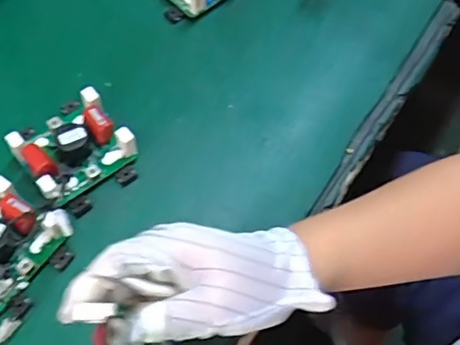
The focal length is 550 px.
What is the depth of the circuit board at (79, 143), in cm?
47.4
